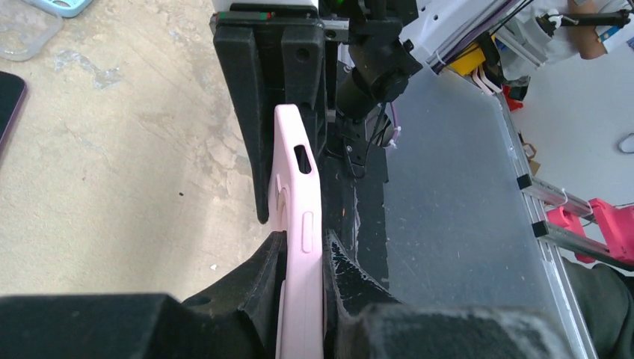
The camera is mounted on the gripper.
(1) Out of the surface at (65, 22) and the surface at (579, 136), which one is the farther away?
Solution: the surface at (579, 136)
(2) Please report the distance between the lens and the surface at (445, 259).
Solution: 1.5 feet
(3) Of the surface at (540, 159) and the surface at (109, 75), which sits deeper in the scene?
Solution: the surface at (540, 159)
(4) How far from the camera would you say the surface at (579, 99) is?
Solution: 7.6 feet
